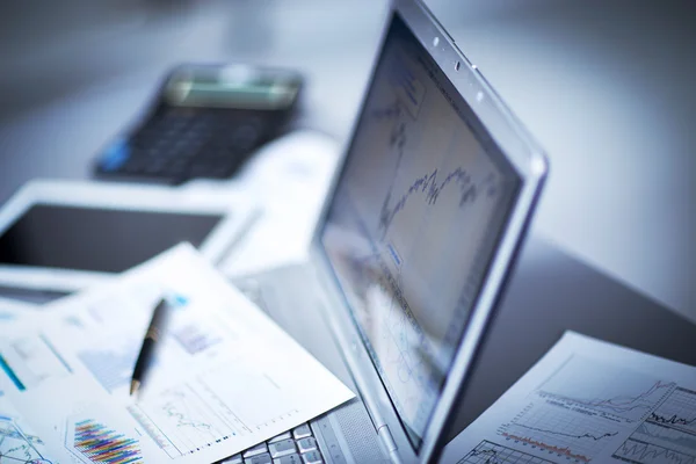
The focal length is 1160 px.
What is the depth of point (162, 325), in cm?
75.4
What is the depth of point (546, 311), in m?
0.79
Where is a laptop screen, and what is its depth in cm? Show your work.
Position in the image: (414, 223)
Edges: (397, 14), (414, 446)
Size in pixels = sqrt((414 - 397)^2 + (446 - 14)^2) = 432 px
True size ≈ 24.2 cm
Distance from the camera = focal length * true size / size in pixels = 1160 * 24.2 / 432 = 65.0 cm
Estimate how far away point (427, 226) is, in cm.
63.0
